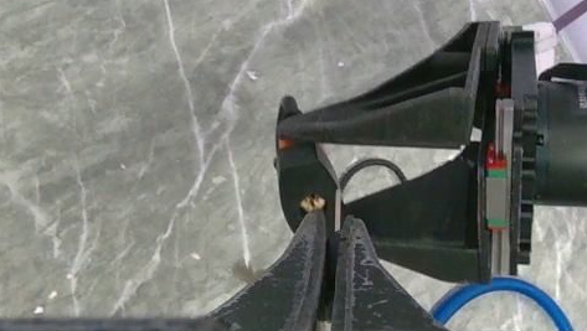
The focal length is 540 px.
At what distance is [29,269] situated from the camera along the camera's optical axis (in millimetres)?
335

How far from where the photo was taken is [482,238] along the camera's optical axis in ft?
0.690

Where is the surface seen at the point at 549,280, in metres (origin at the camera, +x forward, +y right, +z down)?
(0.462, 0.233, 0.105)

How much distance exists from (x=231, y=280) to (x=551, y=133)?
0.239 metres

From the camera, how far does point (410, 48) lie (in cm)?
47.1

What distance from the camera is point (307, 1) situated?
44.6 cm

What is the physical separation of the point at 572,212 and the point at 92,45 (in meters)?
0.440

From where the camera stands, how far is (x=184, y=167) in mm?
379

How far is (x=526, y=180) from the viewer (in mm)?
200

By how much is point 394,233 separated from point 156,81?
227 millimetres

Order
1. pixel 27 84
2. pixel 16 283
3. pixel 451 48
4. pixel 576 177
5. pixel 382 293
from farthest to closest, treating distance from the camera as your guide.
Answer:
1. pixel 27 84
2. pixel 16 283
3. pixel 451 48
4. pixel 576 177
5. pixel 382 293

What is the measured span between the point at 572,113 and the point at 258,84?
0.832ft

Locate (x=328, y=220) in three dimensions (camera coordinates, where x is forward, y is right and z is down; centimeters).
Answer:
(22.2, 1.5, 2.3)

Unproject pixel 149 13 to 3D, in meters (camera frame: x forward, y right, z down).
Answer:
(0.398, -0.101, -0.109)

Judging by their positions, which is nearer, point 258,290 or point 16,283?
point 258,290

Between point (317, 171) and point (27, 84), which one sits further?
point (27, 84)

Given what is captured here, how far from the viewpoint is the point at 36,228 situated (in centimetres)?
34.2

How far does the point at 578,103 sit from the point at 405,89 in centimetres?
7.2

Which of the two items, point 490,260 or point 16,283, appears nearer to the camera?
point 490,260

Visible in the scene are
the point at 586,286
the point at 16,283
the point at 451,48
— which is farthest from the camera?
the point at 586,286

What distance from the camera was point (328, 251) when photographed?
11.7cm

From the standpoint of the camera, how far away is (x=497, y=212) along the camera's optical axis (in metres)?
0.203

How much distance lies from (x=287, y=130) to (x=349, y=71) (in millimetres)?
239
